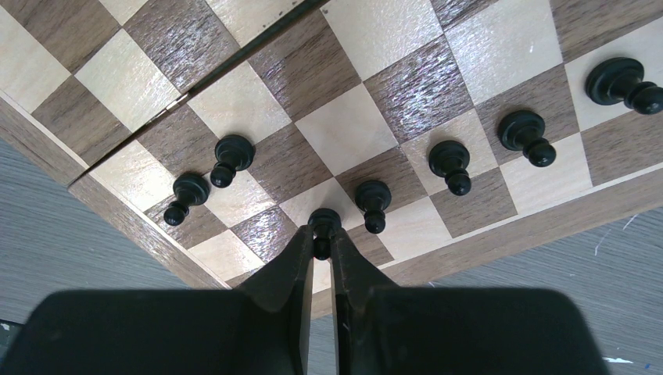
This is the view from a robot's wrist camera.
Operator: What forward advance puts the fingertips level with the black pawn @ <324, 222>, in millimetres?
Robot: 6 millimetres from the fingertips.
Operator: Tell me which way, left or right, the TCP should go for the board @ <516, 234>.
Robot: Right for the board @ <516, 234>.
